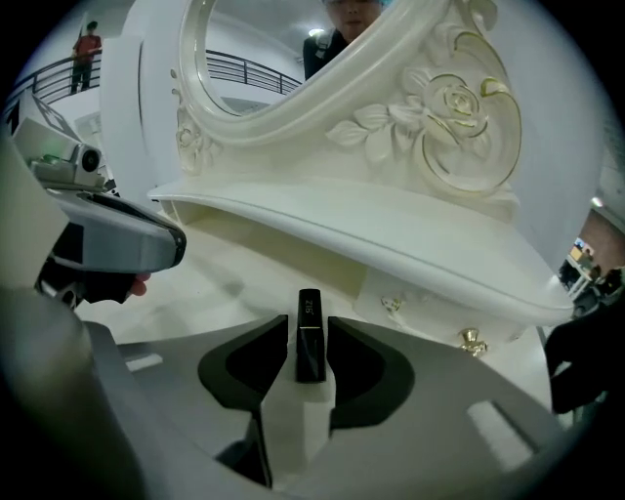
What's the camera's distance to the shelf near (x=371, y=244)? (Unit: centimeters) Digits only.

6.7

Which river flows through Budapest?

The Danube flows through Budapest.

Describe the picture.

A gripper with black-tipped jaws is at a cream dressing table with carved roses and a mirror, with a few people around the room.

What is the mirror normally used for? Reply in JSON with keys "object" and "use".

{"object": "mirror", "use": "seeing one's reflection"}

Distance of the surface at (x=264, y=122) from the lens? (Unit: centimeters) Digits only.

15.7

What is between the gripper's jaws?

A small, shiny black tube is between the gripper's jaws.

